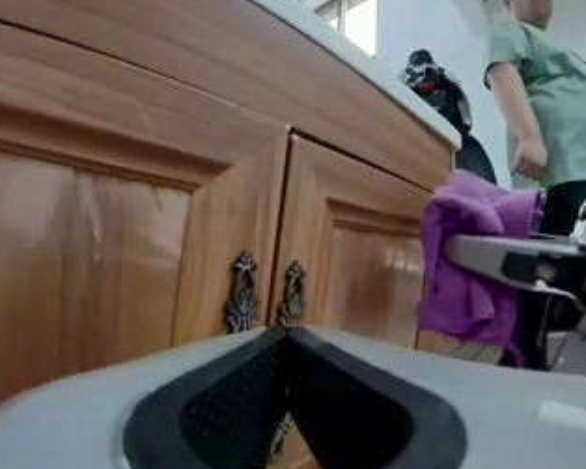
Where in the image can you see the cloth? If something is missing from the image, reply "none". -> (482, 212)
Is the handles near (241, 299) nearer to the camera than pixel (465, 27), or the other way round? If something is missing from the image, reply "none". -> The handles near (241, 299)
